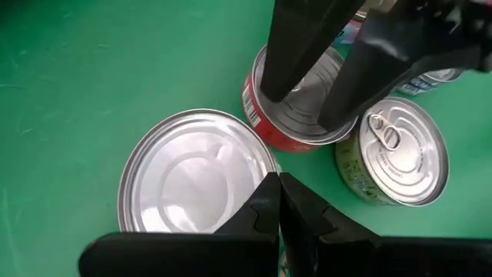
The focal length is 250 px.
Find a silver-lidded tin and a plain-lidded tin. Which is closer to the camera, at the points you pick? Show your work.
Silver-lidded tin: pixel (423, 84), depth ≈ 23.0 cm
Plain-lidded tin: pixel (392, 156), depth ≈ 18.8 cm
Depths: 18.8 < 23.0
Answer: plain-lidded tin
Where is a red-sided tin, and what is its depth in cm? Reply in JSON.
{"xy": [282, 121], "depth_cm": 16.9}
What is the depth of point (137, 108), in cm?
16.7
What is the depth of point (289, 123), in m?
0.170
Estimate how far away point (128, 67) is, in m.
0.173
